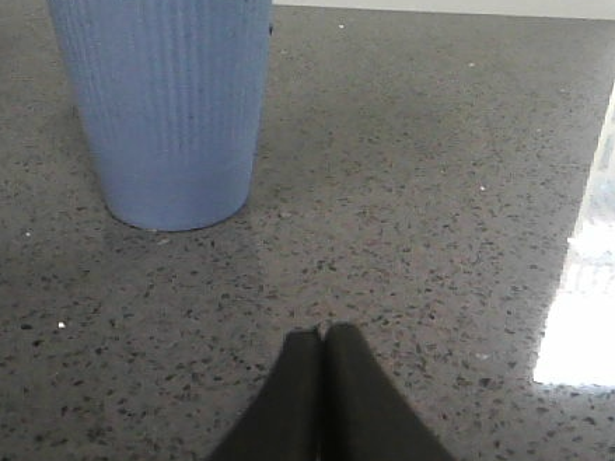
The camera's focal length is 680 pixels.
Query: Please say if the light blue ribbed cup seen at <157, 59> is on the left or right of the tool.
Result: left
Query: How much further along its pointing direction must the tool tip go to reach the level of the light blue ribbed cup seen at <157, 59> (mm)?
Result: 117 mm
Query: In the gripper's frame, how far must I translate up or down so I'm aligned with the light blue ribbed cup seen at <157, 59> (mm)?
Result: up: 34 mm
